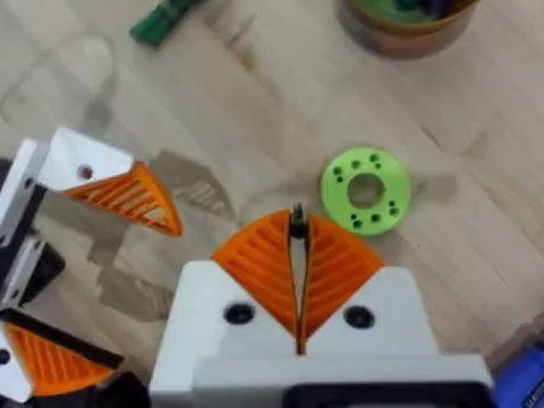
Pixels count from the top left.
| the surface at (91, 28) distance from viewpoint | 0.43 m. |
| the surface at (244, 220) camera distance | 0.44 m. |
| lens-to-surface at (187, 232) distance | 0.45 m. |
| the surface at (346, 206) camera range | 0.41 m. |
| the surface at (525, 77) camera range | 0.40 m. |
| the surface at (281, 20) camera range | 0.42 m. |
